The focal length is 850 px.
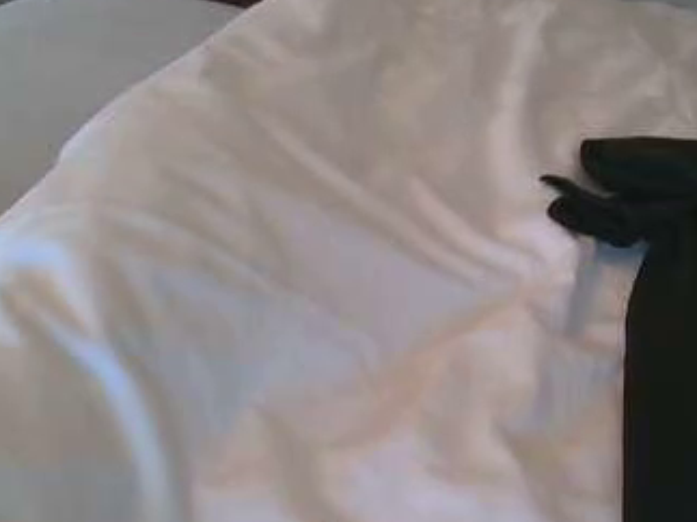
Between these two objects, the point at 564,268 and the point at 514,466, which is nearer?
the point at 514,466

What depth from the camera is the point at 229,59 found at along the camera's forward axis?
67.6cm

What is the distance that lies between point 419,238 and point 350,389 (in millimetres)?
139

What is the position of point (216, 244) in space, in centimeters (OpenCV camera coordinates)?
(-6.1, -0.7, 42.2)

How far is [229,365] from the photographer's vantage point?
38.1cm

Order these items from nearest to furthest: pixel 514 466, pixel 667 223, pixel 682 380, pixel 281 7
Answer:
pixel 514 466 < pixel 682 380 < pixel 667 223 < pixel 281 7

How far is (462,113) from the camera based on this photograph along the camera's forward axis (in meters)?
0.743

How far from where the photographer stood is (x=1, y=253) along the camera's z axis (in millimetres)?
402

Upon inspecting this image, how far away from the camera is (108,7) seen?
151.6 centimetres

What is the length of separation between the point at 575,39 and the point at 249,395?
2.739 feet

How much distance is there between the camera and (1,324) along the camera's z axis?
1.096 feet

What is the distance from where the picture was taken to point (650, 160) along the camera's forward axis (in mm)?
623

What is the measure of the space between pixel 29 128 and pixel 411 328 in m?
0.716

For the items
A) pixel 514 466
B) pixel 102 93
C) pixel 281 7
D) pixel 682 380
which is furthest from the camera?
pixel 102 93

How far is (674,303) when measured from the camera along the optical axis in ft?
1.504

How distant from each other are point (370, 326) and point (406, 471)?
10.4 centimetres

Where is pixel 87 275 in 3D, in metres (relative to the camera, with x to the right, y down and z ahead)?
(-0.106, 0.007, 0.372)

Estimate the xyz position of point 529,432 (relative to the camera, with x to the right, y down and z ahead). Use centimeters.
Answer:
(7.9, 7.5, 36.2)

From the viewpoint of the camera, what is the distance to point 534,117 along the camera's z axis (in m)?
0.762

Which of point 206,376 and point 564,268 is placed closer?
point 206,376

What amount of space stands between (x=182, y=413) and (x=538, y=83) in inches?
24.72

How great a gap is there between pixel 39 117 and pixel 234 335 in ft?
2.441
